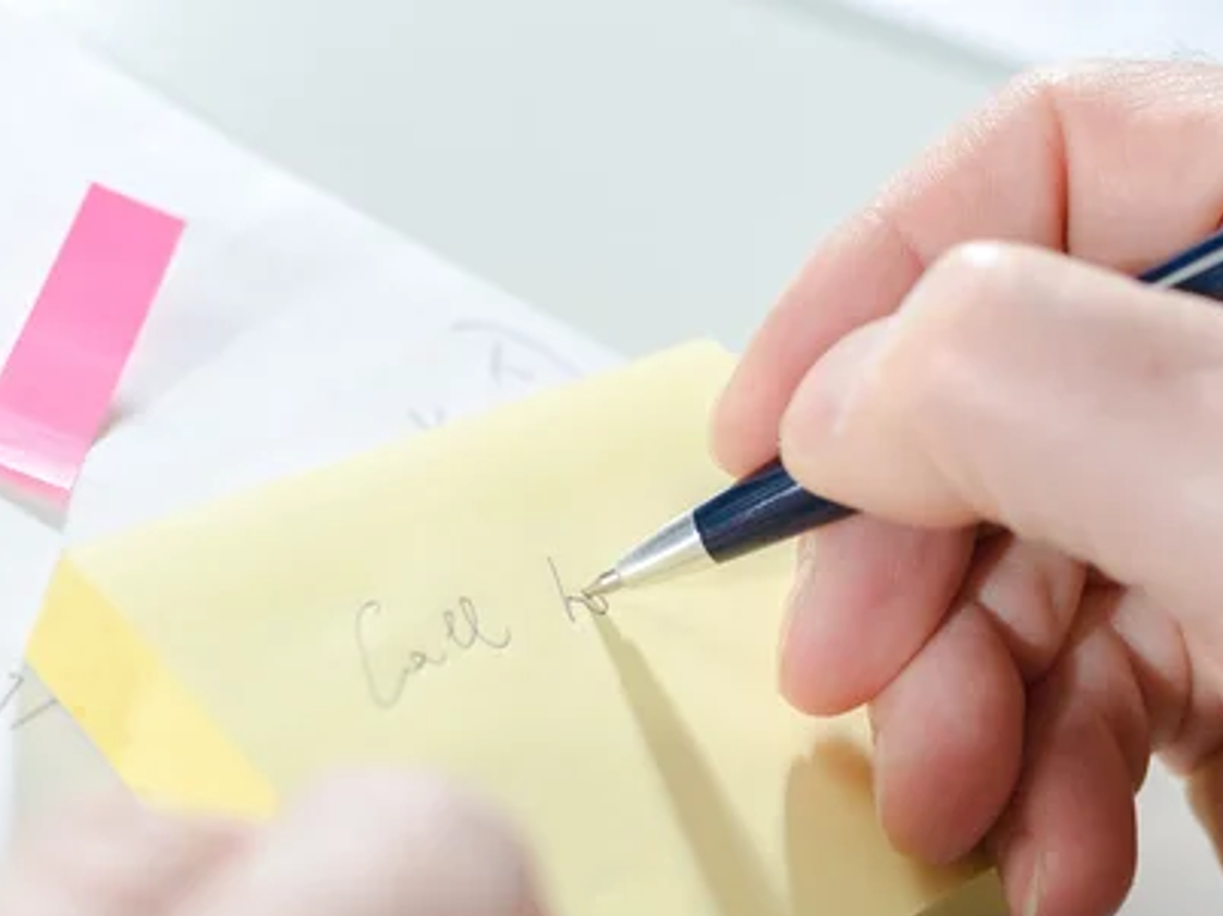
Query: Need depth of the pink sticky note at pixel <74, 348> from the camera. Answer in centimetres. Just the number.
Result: 27.2
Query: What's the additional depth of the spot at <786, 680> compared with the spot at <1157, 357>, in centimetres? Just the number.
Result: 3.5
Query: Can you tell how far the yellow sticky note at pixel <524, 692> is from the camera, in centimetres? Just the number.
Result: 25.0
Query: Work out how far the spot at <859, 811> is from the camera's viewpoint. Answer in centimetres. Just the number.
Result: 25.4
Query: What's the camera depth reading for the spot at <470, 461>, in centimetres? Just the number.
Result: 26.7
